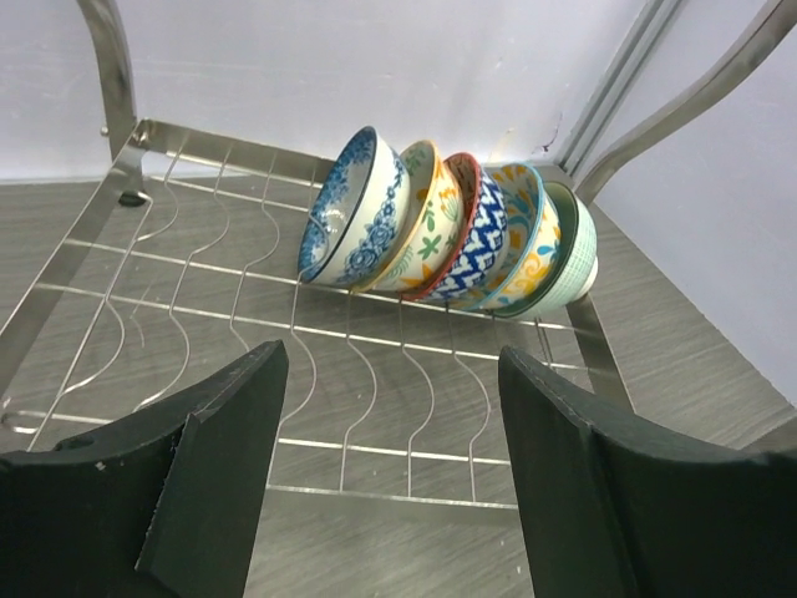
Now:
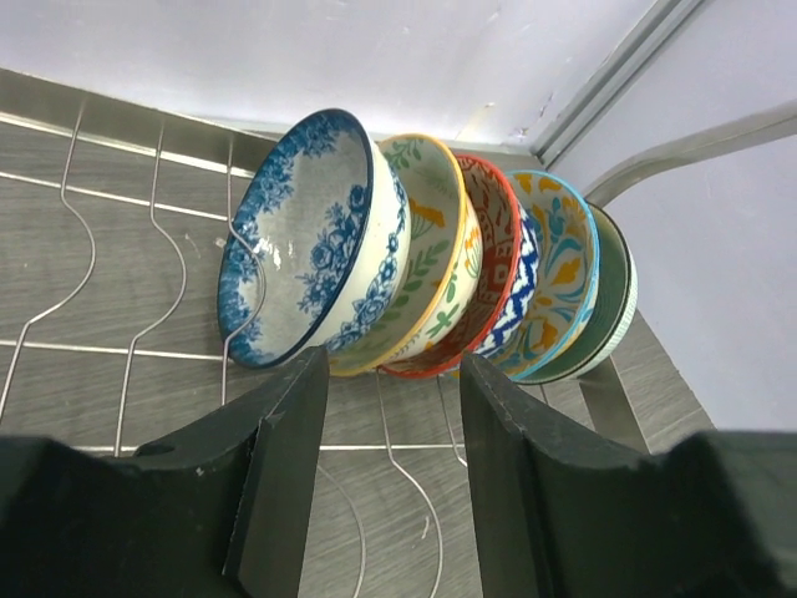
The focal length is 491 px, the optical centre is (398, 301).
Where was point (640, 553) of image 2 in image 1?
on the gripper
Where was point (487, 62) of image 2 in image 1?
[501, 97]
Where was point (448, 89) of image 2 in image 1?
[475, 122]
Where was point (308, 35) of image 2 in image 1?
[367, 100]
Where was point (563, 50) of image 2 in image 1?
[562, 78]
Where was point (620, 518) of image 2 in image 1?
on the gripper
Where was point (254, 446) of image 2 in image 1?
on the gripper
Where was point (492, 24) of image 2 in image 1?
[499, 69]
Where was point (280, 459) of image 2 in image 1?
on the gripper
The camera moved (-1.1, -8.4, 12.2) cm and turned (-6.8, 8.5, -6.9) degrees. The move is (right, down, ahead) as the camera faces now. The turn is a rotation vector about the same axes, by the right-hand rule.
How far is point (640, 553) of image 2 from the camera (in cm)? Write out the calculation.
In image 1: it moves with the camera, so can't triangulate
Estimated depth ≈ 4.7 cm
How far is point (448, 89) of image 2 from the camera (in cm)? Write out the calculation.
In image 1: (475, 122)
Lens distortion: small
With the camera's turn undone = (475, 122) rotated by (6.8, -8.5, 6.9) degrees = (429, 63)
Parallax in y = 63 - 89 = -26 px
Pixels from centre = 63 - 301 = -238 px
Depth = (focal length × move down - pixels from centre × move ahead) / parallax = (491 × (-8.4) - (-238) × 12.2) / (-26) = (-4124.4 - (-2903.6)) / (-26) = -1220.8 / (-26) = 47.0 cm
